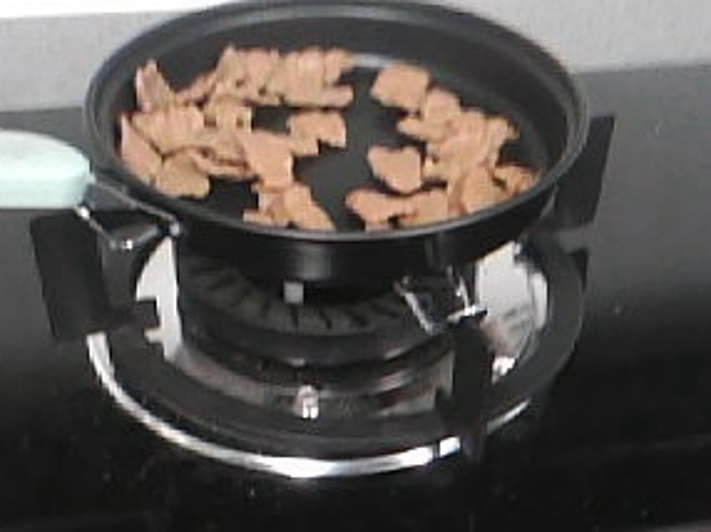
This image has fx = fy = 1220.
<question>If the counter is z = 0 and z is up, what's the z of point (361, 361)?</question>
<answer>2.6 cm</answer>
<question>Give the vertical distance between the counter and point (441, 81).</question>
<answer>7.0 cm</answer>
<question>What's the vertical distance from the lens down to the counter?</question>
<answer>29.3 cm</answer>
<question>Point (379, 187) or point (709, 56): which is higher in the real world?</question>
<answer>Point (379, 187)</answer>
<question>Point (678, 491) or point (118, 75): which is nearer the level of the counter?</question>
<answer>Point (678, 491)</answer>
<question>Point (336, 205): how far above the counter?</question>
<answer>7.0 cm</answer>
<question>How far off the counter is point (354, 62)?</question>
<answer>7.0 cm</answer>
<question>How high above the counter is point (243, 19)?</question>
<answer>8.5 cm</answer>
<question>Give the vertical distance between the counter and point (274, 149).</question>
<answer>7.6 cm</answer>
